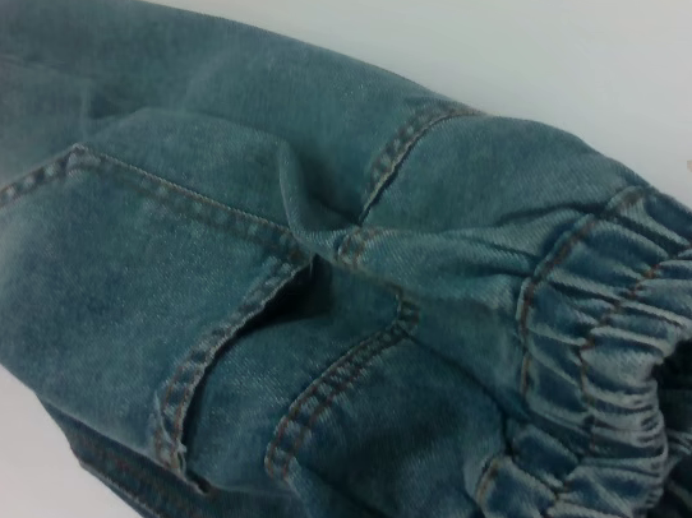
- How far off is the point at [511, 9] from whoever took this picture?
- approximately 31.2cm
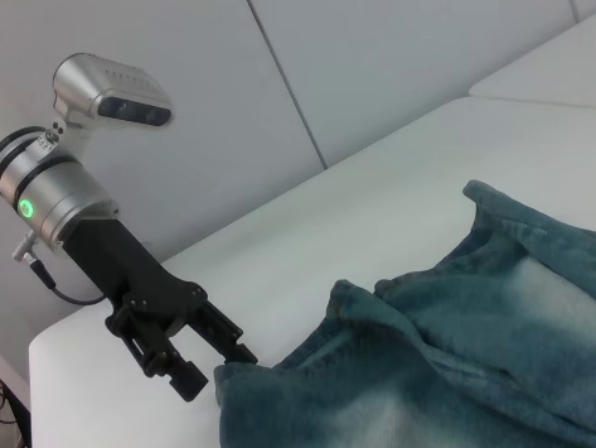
- How far off is the shorts at [499, 388] from whoever took this picture?
- approximately 41.6cm
